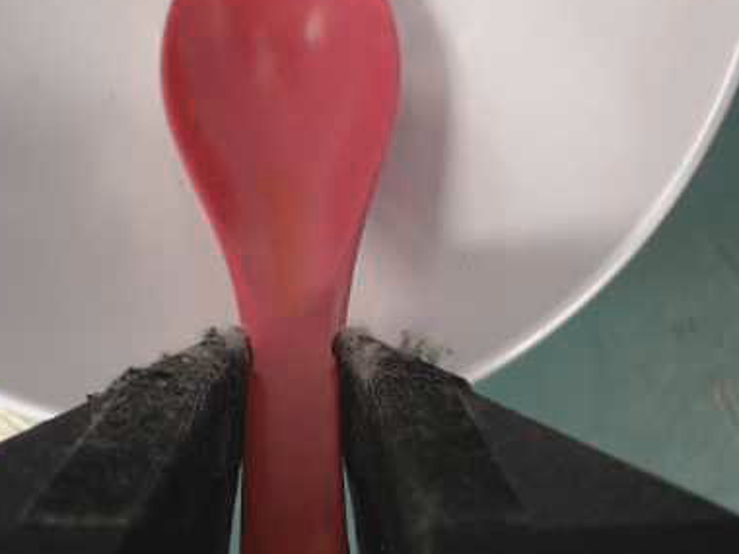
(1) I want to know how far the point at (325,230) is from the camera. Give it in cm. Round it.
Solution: 17
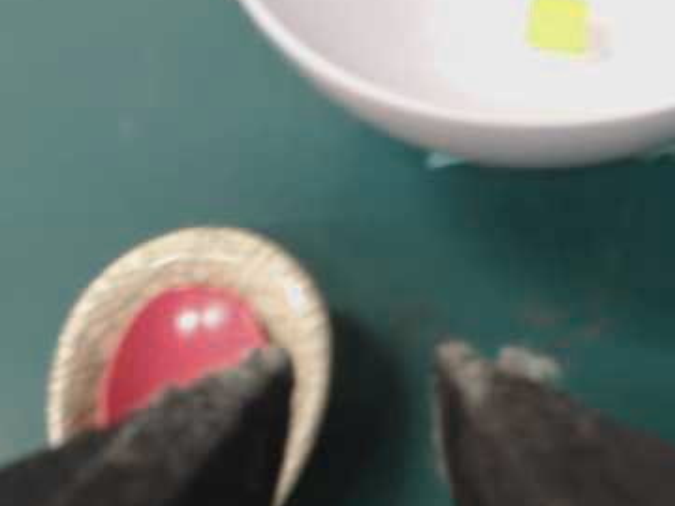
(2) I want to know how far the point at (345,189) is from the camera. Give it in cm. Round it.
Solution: 33
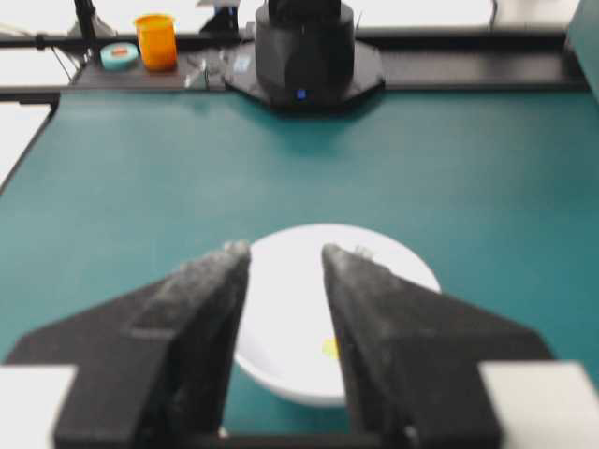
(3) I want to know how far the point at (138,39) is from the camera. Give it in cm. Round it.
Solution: 90
